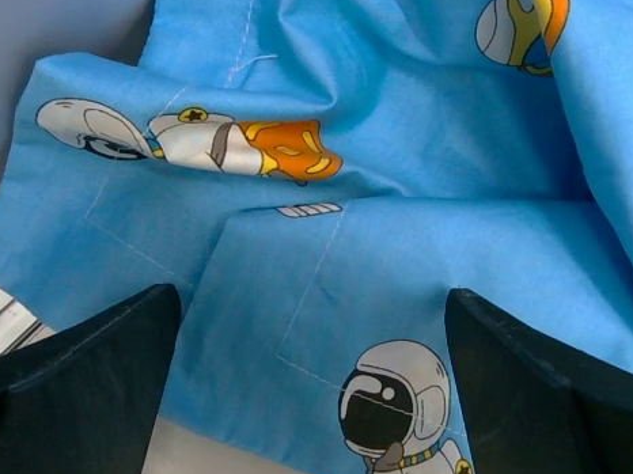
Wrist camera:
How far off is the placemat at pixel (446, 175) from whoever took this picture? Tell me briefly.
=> Around 16.1 cm.
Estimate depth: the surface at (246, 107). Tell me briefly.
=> Depth: 13.9 cm.
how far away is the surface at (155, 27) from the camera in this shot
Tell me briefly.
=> The camera is 14.8 cm from the surface at (155, 27).
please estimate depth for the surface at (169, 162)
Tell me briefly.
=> 14.1 cm from the camera.
